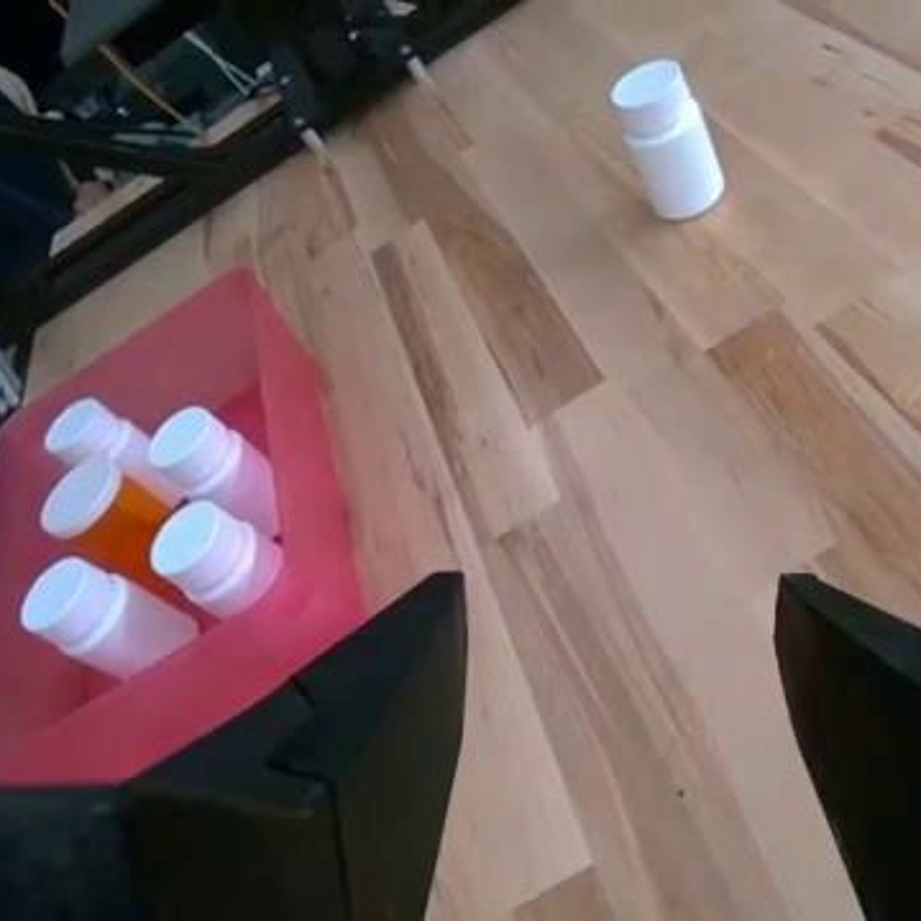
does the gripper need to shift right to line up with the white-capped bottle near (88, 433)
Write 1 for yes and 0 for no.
0
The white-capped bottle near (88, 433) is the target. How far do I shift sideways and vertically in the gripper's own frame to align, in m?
The alignment correction needed for the white-capped bottle near (88, 433) in the gripper's frame is 0.249 metres to the left and 0.081 metres down.
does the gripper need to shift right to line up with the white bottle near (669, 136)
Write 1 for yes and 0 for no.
1
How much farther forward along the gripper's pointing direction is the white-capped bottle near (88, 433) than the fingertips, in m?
Depth-wise, along the approach, the white-capped bottle near (88, 433) lies in front of the fingers by 0.309 metres.
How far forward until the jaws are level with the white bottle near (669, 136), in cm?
Projected onto the approach axis, the distance from the fingertips to the white bottle near (669, 136) comes to 33.7 centimetres.
